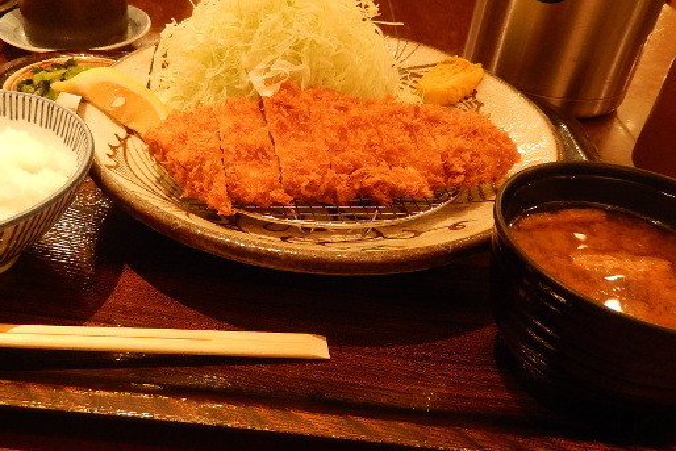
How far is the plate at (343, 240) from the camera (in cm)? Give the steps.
Endpoints: (131, 216), (559, 127)
Actual span ≈ 25.1 cm
Apparent span = √((559 − 131)² + (216 − 127)²) = 437 px
Focal length ≈ 610 px
Distance from the camera = focal length × actual span ÷ apparent span = 610 × 25.1 ÷ 437 = 35.0 cm
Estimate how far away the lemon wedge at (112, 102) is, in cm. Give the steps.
Endpoints: (51, 86), (167, 115)
Actual span ≈ 6.3 cm
Apparent span = √((167 − 51)² + (115 − 86)²) = 120 px
Distance from the camera = focal length × actual span ÷ apparent span = 610 × 6.3 ÷ 120 = 32.0 cm
